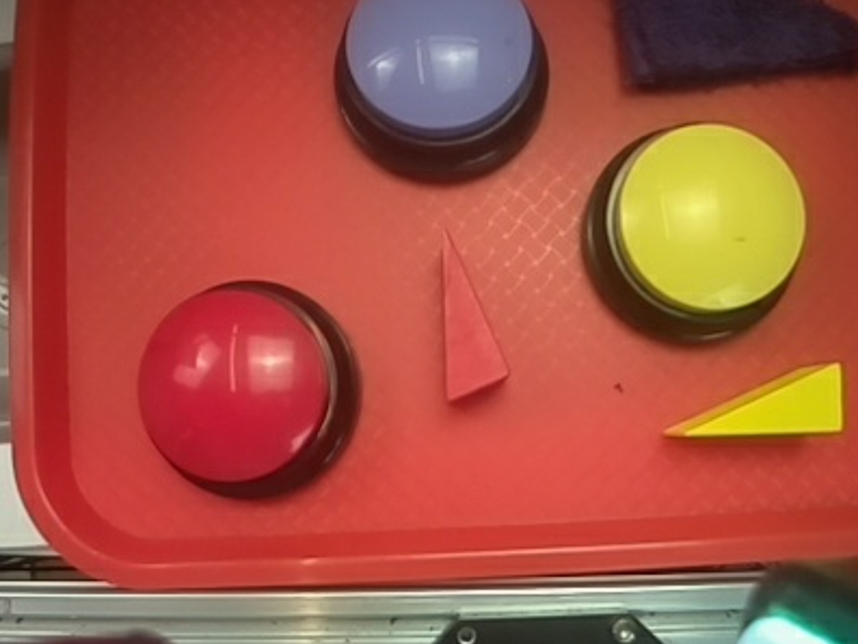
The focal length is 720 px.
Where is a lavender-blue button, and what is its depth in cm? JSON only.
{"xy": [439, 35], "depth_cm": 26.8}
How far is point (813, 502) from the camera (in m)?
0.294
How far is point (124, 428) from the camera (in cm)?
29.1
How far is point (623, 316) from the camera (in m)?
0.295
